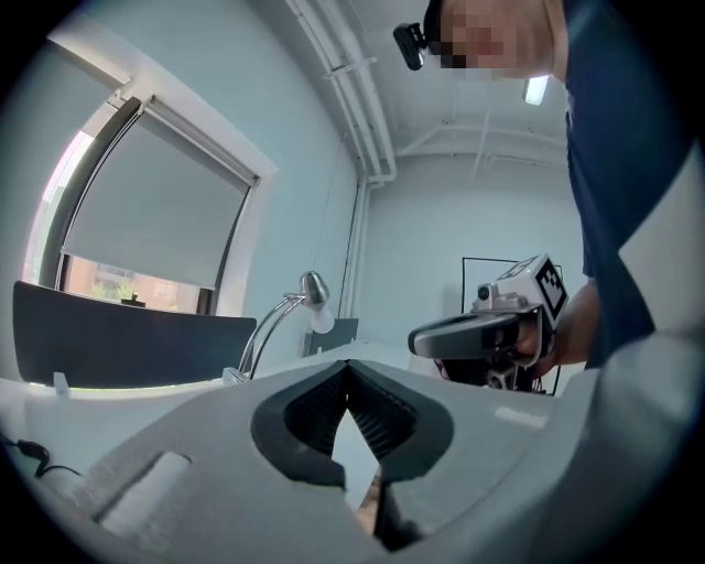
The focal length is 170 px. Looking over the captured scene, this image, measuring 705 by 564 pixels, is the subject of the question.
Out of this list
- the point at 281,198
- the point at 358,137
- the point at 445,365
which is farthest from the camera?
the point at 358,137

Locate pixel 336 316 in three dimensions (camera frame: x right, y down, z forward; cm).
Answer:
(-14.8, 35.8, 160.2)

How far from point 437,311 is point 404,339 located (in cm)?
48.1

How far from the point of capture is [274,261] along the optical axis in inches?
32.51

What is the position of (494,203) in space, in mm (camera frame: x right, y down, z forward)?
(1890, -1025, 1693)

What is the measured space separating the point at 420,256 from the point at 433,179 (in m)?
1.217

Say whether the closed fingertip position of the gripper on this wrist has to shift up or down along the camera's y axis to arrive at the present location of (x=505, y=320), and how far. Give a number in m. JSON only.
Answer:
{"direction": "up", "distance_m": 0.019}

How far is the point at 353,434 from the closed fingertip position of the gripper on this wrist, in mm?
480

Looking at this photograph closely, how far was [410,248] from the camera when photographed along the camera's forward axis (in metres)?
1.912

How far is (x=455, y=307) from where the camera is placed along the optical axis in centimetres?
163.7

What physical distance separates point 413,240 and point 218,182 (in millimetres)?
1917

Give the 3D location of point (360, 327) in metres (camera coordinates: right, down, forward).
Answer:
(0.105, 0.551, 1.880)

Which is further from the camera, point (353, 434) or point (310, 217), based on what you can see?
point (310, 217)

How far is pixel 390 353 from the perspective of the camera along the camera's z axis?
4.660 feet

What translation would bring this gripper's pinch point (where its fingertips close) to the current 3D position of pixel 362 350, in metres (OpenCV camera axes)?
(0.091, 0.566, 1.277)

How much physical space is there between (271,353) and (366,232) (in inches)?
64.48

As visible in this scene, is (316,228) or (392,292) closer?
(316,228)

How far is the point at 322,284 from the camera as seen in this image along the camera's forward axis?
0.314 metres

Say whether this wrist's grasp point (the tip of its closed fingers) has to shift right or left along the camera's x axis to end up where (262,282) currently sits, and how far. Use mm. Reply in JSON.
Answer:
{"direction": "left", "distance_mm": 441}

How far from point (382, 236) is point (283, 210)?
1.423 metres

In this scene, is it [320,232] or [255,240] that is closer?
[255,240]

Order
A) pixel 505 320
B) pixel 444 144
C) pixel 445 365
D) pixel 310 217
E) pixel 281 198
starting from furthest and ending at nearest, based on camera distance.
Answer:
pixel 444 144
pixel 310 217
pixel 281 198
pixel 445 365
pixel 505 320

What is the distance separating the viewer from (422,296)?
5.800ft

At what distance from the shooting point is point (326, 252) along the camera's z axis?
4.411 ft

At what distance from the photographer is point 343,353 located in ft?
4.018

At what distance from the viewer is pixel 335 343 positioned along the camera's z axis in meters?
1.306

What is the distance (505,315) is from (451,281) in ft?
6.112
